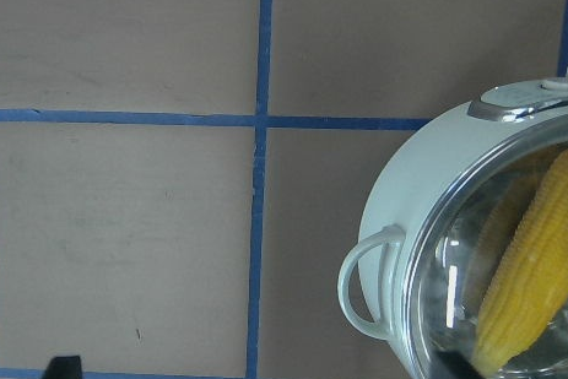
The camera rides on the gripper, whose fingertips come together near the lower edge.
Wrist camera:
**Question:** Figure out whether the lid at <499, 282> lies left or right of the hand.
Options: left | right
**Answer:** right

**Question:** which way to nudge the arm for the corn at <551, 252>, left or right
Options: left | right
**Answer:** right

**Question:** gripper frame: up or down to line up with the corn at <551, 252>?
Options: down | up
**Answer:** down

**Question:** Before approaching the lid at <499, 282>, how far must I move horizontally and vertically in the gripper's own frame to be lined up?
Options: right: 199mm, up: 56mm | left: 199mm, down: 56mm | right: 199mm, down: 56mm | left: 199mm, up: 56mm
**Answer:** right: 199mm, down: 56mm

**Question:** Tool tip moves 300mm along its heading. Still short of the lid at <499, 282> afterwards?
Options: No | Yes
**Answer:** No

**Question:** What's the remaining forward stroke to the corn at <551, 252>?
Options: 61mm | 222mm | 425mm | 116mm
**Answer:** 222mm

